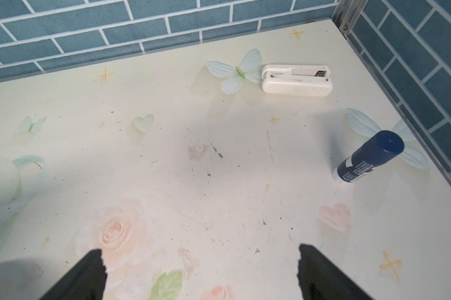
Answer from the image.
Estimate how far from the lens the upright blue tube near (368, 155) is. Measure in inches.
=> 9.1 in.
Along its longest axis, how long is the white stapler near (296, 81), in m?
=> 0.105 m.
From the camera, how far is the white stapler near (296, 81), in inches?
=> 13.7 in.
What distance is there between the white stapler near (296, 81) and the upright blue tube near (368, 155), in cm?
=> 15.5 cm.
